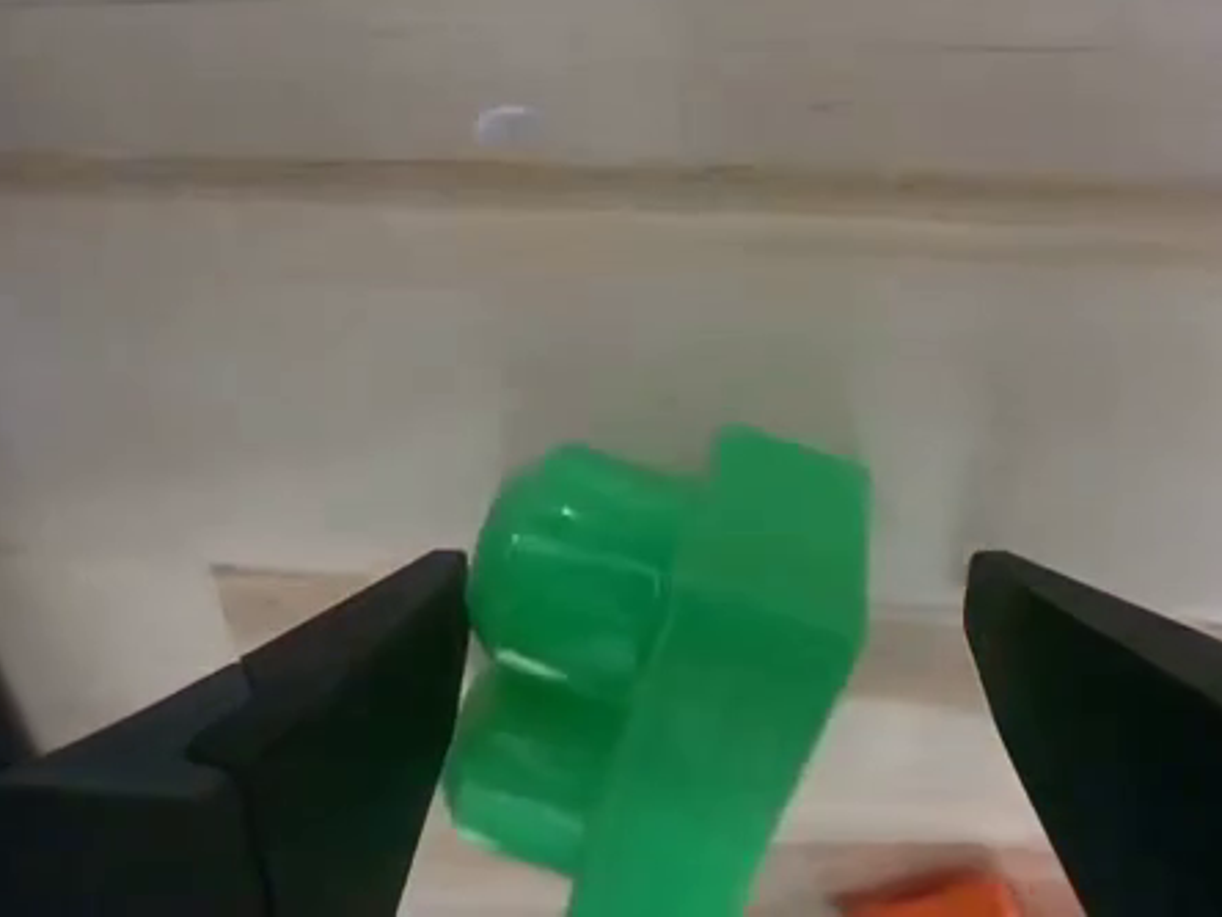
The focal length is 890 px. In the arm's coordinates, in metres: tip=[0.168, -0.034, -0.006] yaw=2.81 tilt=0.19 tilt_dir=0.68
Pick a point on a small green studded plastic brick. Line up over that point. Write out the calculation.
Small green studded plastic brick: at (617, 808)
Spot straight below the gripper: (723, 585)
Error right in the picture: about -0.009 m
Error up in the picture: about -0.006 m
Picture right, in the arm's axes = (cos(yaw), sin(yaw)) = (cos(2.81), sin(2.81)) = (-0.946, 0.326)
Picture up, in the arm's axes = (-sin(yaw), cos(yaw)) = (-0.326, -0.946)
Move = error right * picture right + error up * picture up = -0.009 * (-0.946, 0.326) + (-0.006) * (-0.326, -0.946) = (0.010, 0.003) m
New position = tip + move = (0.168, -0.034) + (0.010, 0.003) = (0.178, -0.031) m
Length of the move = sqrt(0.010^2 + 0.003^2) = 0.010 m
Lined up to begin with (within 0.02 m)? 0.010 < 0.02, so yes
